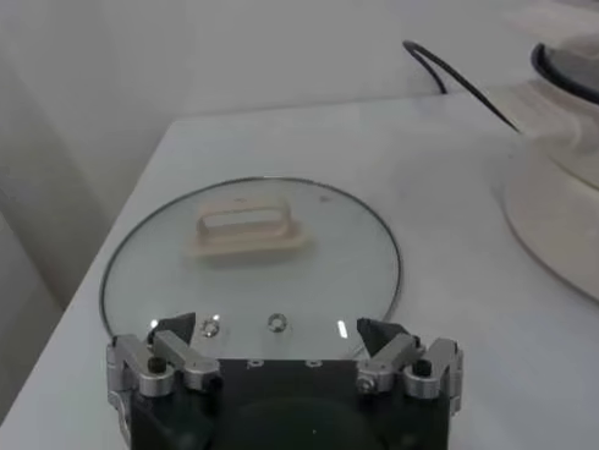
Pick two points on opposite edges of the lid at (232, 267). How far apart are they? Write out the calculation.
True span ≈ 28.1 cm
Endpoints: (108, 265), (400, 270)
Apparent span = √((400 − 108)² + (270 − 265)²) = 292 px
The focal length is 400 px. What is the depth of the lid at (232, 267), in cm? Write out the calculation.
Distance from the camera = focal length × true span / apparent span = 400 × 28.1 / 292 = 38.5 cm
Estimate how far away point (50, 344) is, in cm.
34.3
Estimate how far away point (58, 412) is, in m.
0.292
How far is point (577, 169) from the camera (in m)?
0.290
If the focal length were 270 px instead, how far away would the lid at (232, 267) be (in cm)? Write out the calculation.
Distance from the camera = focal length × true span / apparent span = 270 × 28.1 / 292 = 26.0 cm
